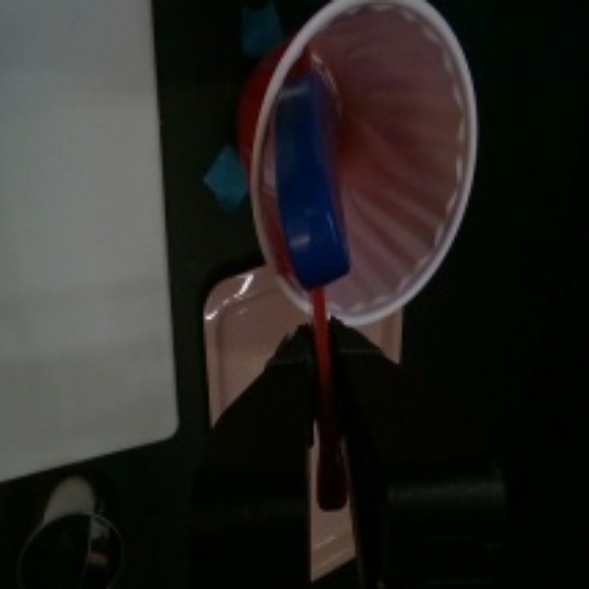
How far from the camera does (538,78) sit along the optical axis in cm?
33.6

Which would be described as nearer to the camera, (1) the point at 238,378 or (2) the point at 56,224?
(2) the point at 56,224

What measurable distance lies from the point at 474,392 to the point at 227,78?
318 millimetres

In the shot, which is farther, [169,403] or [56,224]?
[169,403]

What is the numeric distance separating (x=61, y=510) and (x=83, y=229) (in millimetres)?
131

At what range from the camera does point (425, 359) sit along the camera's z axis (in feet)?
1.232

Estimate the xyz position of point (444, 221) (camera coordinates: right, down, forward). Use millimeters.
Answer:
(67, -24, 192)

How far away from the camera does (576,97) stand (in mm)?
357

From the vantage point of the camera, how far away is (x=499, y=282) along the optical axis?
38.4 cm

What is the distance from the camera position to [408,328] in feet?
1.174

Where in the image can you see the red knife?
(328,416)

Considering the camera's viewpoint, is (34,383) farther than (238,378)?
No

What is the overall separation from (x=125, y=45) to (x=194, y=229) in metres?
0.083

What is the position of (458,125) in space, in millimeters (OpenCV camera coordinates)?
(69, -54, 181)

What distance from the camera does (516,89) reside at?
13.02 inches

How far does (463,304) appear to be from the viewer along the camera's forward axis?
374mm

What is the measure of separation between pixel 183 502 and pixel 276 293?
137mm

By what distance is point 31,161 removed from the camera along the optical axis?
22.2 cm
